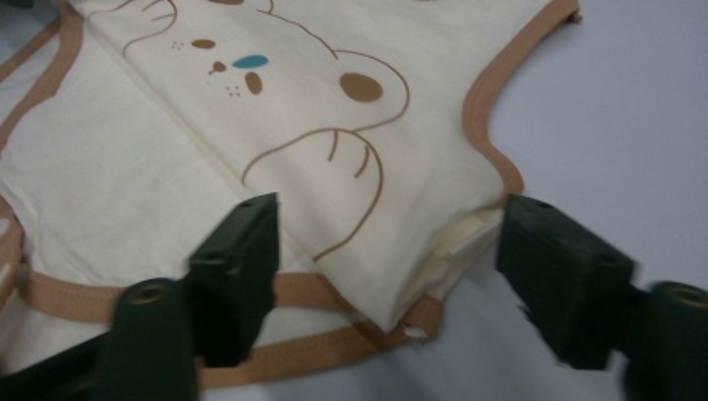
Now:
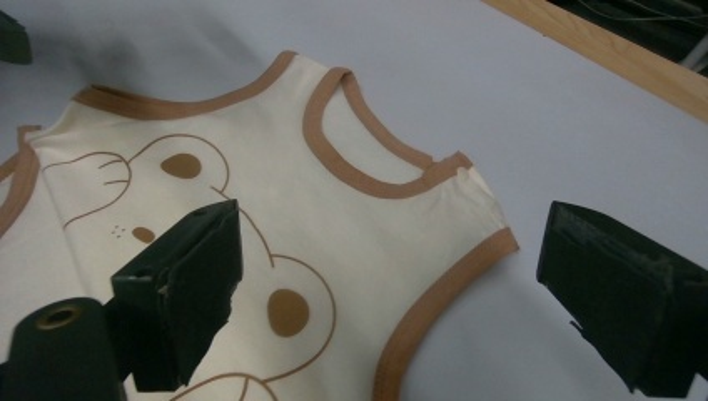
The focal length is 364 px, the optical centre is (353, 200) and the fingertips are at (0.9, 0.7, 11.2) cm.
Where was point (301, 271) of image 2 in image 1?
[365, 60]
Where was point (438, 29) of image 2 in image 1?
out of view
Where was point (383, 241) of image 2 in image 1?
[440, 30]
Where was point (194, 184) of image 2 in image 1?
[241, 8]
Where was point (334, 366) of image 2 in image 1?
[418, 121]
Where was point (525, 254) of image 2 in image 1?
[587, 24]
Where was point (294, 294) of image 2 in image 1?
[363, 76]
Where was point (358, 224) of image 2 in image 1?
[412, 21]
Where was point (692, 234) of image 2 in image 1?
out of view
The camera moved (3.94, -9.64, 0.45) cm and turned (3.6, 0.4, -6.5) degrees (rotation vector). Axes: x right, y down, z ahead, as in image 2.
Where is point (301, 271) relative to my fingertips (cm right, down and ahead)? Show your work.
Same point in image 1: (365, 60)
Lens distortion: small
Corrected for the turn = (365, 60) rotated by (-3.6, -0.4, 6.5) degrees = (376, 88)
Shift in y = 88 − 271 = -183 px
Pixels from centre = 88 − 200 = -112 px
Depth = (focal length × move down − pixels from centre × move ahead) / shift = (364 × (-9.64) − (-112) × 0.45) / (-183) = (-3508.96 − (-50.4)) / (-183) = -3458.56 / (-183) = 18.9 cm
Right of the camera = (x − centre x) × depth / focal length = (301 − 353) × 18.9 / 364 = -2.7 cm
Down from the camera = (y − centre y) × depth / focal length = (271 − 200) × 18.9 / 364 = 3.7 cm
Offset = (right, down, depth) − fingertips = (-2.7, 3.7, 18.9) − (0.9, 0.7, 11.2) = (-3.6, 3.0, 7.7) cm
Would the fingertips close on that exact spot? no
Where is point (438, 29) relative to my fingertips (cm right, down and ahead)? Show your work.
Same point in image 1: out of view, so can't triangulate
Depth by eye ≈ 32.1 cm
Right of the camera = (x − centre x) × depth / focal length = (438 − 353) × 32.1 / 364 = 7.5 cm
Down from the camera = (y − centre y) × depth / focal length = (29 − 200) × 32.1 / 364 = -15.1 cm
Offset = (right, down, depth) − fingertips = (7.5, -15.1, 32.1) − (0.9, 0.7, 11.2) = (6.6, -15.8, 20.9) cm
Would the fingertips close on that exact spot? no
